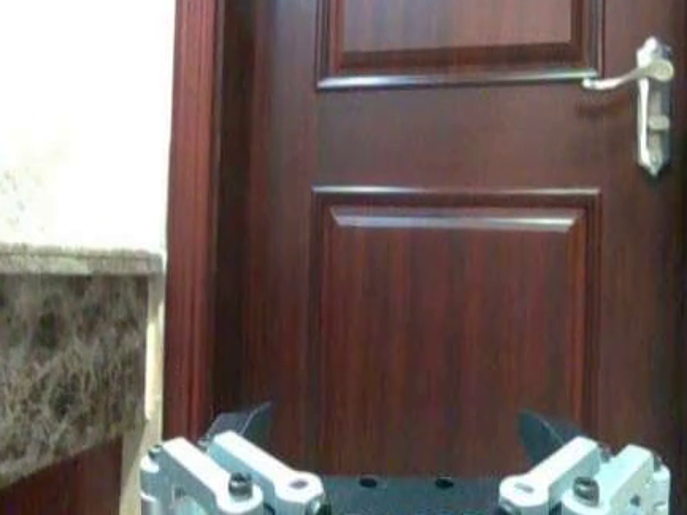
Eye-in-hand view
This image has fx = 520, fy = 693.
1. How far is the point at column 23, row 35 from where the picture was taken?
89.3 cm.
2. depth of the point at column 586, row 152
72.6 cm.
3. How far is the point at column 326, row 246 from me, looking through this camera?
82.9 cm.
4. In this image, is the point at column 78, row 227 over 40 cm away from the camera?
Yes.
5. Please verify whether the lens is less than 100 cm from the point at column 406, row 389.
Yes.
